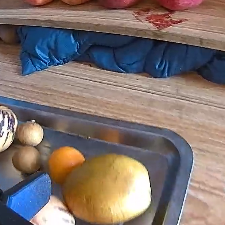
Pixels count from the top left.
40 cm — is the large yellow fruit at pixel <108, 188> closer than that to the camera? Yes.
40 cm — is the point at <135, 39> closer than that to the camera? Yes.
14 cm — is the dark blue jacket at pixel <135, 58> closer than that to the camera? No.
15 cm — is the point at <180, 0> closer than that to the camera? No.
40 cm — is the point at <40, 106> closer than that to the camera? Yes.
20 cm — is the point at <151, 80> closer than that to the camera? No.
